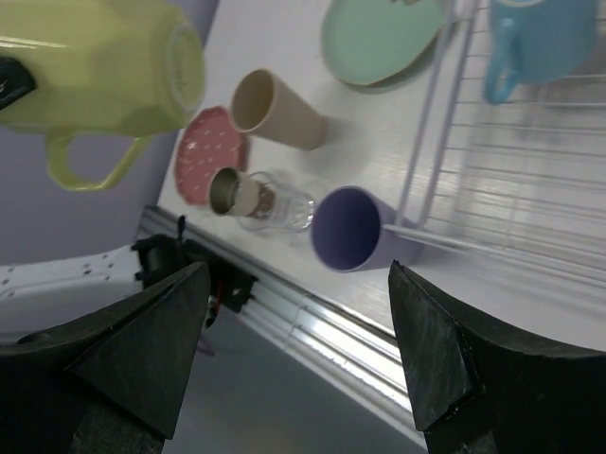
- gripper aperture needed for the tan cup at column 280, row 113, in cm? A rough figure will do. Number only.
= 7
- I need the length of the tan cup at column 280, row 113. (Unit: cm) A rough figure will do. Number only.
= 14
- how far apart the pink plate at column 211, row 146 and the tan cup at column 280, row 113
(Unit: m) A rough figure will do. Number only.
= 0.30
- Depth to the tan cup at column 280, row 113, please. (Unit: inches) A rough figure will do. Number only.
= 19
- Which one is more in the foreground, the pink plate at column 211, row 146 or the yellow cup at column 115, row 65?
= yellow cup
